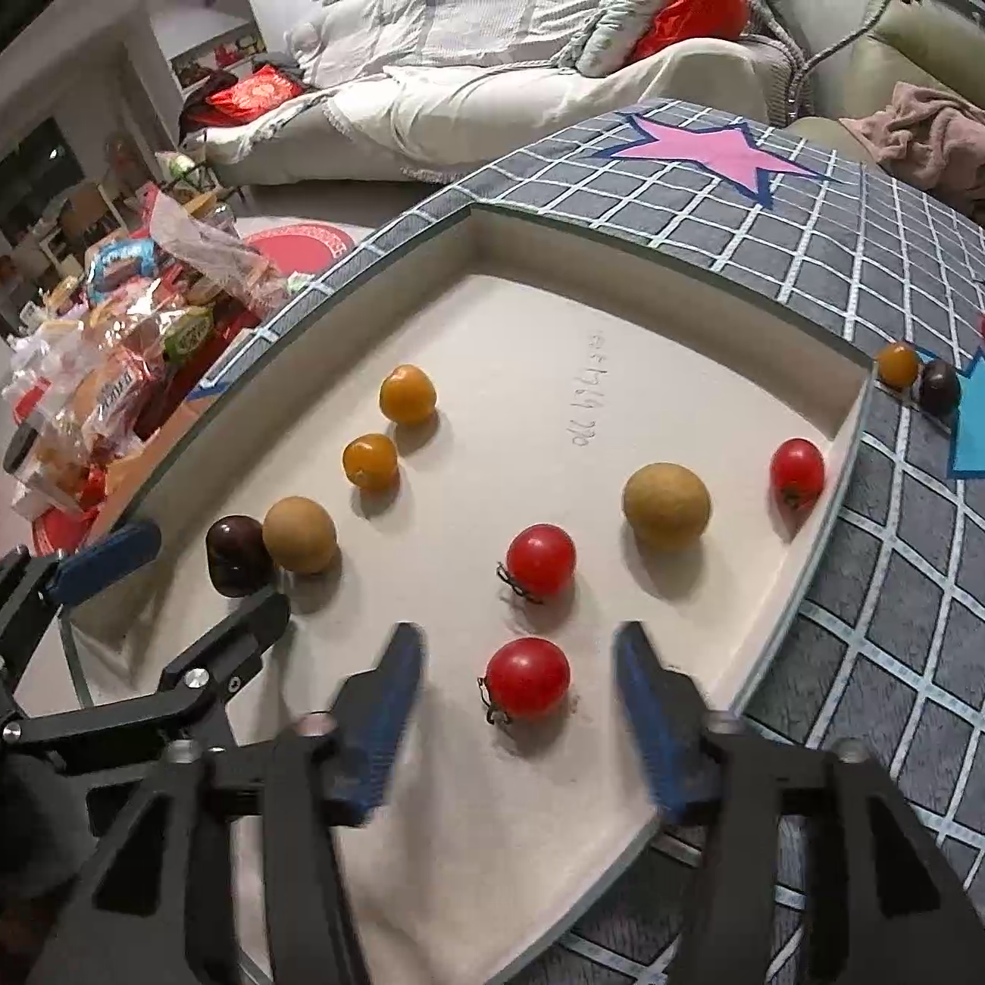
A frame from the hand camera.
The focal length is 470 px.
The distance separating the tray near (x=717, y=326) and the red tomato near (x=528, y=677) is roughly 15.7 centimetres.
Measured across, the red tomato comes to 2.5 centimetres.
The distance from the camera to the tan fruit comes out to 12.9 centimetres.
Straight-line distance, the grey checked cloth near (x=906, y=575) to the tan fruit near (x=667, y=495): 10.7 centimetres.
